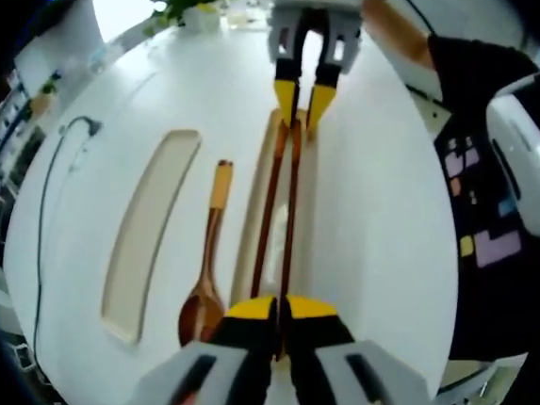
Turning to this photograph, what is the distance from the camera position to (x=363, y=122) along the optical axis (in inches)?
8.75

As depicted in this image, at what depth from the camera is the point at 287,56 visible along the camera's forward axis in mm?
141

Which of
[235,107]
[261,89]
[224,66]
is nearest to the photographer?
[235,107]

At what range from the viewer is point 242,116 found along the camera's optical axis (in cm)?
22.9

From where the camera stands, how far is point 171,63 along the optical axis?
1.188ft

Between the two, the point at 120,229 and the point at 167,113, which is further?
the point at 167,113

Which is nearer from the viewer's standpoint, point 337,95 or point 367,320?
point 367,320

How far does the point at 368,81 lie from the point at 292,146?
0.247 meters

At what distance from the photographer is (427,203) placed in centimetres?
16.6

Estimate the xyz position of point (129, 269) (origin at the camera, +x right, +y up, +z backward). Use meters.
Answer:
(-0.136, -0.062, -0.146)

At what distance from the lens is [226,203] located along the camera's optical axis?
0.569ft

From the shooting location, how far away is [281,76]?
151mm

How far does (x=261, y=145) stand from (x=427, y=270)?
0.699 feet

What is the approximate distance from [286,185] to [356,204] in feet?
0.223

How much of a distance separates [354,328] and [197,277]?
132 mm

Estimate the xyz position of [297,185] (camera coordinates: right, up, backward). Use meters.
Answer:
(0.025, 0.016, -0.179)

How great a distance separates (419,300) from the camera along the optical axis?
0.123 metres

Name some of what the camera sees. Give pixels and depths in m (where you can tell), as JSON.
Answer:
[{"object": "black cable", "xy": [40, 220]}, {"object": "potted plant", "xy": [189, 3]}, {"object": "case", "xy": [254, 187], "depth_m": 0.179}, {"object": "round white table", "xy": [380, 220], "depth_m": 0.160}, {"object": "wooden spoon", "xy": [207, 268], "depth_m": 0.144}]
